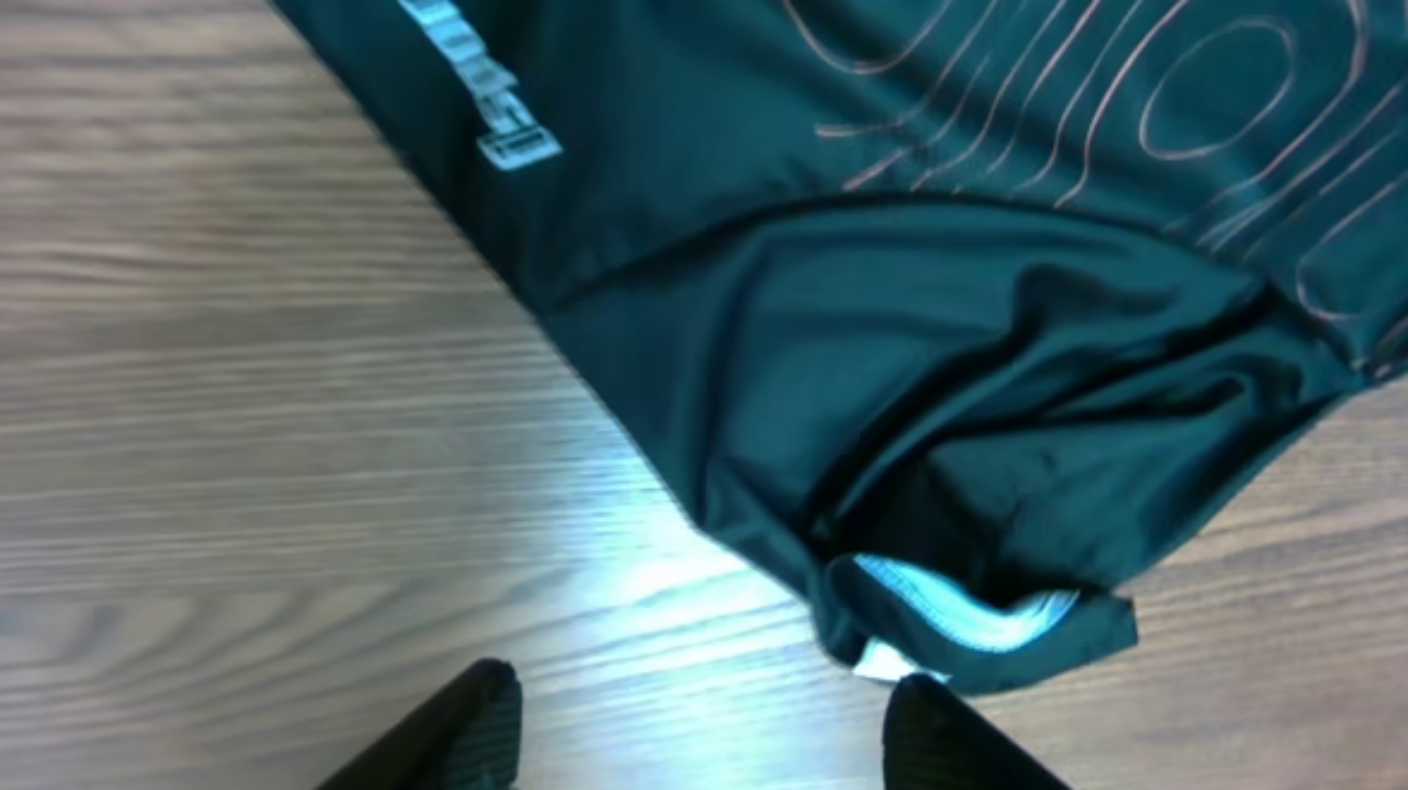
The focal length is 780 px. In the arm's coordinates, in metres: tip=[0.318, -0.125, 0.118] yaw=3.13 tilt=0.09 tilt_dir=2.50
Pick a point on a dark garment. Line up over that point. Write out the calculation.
Dark garment: at (963, 259)
Going straight down, the gripper lands at: (670, 324)
Error right in the image ≈ 0.077 m
Error up in the image ≈ 0.017 m
Image right, in the arm's axes = (cos(yaw), sin(yaw)) = (cos(3.13), sin(3.13)) = (-1.000, 0.012)
Image up, in the arm's axes = (-sin(yaw), cos(yaw)) = (-0.012, -1.000)
Move = error right × image right + error up × image up = 0.077 × (-1.000, 0.012) + 0.017 × (-0.012, -1.000) = (-0.077, -0.016) m
New position = tip + move = (0.318, -0.125) + (-0.077, -0.016) = (0.241, -0.141) m
Distance to move = √((-0.077)² + (-0.016)²) = 0.079 m
Lined up to begin with (within 0.02 m)? 0.079 ≥ 0.02, so no
